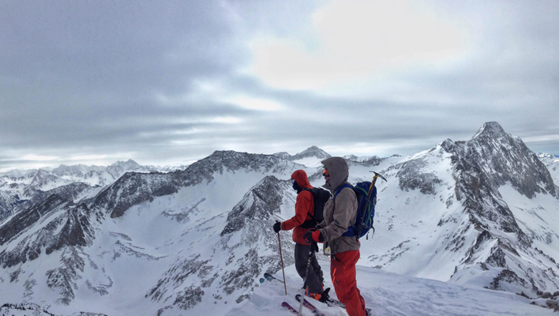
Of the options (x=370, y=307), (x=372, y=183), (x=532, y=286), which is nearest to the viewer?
(x=372, y=183)

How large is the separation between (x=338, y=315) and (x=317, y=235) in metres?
2.93

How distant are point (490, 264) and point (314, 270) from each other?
78422mm

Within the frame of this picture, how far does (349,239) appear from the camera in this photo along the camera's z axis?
7754 millimetres

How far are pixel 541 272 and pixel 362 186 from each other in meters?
93.0

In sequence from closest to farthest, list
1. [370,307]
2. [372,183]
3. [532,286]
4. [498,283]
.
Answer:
1. [372,183]
2. [370,307]
3. [498,283]
4. [532,286]

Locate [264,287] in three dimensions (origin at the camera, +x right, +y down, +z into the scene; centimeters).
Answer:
(-58, 515, 1079)

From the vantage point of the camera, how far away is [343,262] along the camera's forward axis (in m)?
7.90

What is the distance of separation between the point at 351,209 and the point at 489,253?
88.2 meters

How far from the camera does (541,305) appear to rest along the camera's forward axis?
1041 centimetres

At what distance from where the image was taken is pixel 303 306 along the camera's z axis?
29.2 feet

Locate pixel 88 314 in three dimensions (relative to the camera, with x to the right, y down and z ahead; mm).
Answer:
(-53036, 43593, 75750)

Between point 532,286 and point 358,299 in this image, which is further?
point 532,286

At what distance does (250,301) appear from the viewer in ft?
32.4

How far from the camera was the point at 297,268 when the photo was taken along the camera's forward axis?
1005 cm

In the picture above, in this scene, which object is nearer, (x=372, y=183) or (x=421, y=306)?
(x=372, y=183)

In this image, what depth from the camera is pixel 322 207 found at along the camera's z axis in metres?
9.70

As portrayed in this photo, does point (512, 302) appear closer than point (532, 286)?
Yes

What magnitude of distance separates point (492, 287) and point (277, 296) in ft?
72.5

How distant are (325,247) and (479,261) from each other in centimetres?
8760

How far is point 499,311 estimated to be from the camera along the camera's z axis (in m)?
9.77

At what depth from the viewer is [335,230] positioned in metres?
7.42

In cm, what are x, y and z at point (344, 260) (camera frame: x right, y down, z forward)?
(189, 296, 789)
